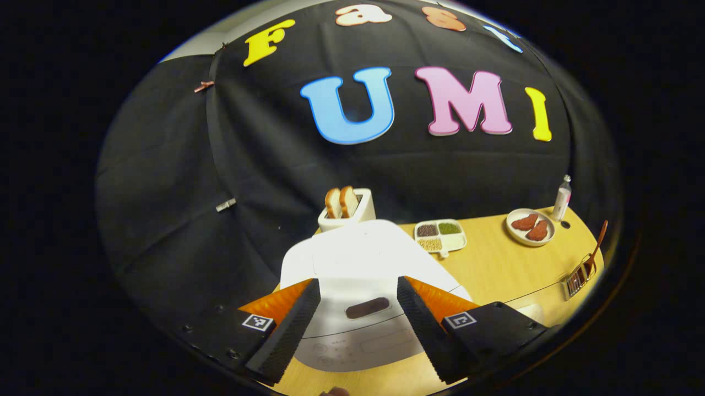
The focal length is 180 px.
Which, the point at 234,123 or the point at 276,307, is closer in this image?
the point at 276,307

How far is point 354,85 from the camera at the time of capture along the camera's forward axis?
1.601 feet

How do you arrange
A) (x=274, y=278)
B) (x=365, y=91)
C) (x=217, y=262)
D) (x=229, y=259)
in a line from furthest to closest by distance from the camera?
(x=274, y=278), (x=229, y=259), (x=217, y=262), (x=365, y=91)

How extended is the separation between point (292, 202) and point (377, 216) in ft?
1.226

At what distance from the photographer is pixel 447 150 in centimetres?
52.6

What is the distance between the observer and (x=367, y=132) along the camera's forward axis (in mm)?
562

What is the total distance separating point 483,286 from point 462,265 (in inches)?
3.85

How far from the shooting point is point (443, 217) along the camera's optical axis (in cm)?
64.1

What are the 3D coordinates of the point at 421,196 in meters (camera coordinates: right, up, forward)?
(0.256, 0.024, 0.622)

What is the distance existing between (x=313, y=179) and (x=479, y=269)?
2.190 ft

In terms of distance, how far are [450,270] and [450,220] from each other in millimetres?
225

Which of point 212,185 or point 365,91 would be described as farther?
point 212,185

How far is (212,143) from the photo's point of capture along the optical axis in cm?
58.9

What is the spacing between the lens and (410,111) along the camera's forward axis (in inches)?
19.53

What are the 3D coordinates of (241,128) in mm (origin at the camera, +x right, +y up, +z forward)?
(-490, 367, 598)

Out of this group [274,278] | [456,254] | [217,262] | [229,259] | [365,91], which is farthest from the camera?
[274,278]

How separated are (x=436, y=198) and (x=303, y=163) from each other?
0.533 meters

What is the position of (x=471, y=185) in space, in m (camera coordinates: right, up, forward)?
(0.449, 0.070, 0.555)

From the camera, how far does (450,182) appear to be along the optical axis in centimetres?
57.4

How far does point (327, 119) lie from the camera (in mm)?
567

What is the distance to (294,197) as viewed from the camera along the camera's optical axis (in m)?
0.741

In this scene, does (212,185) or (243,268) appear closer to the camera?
(212,185)

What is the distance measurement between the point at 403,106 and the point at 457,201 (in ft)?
1.457
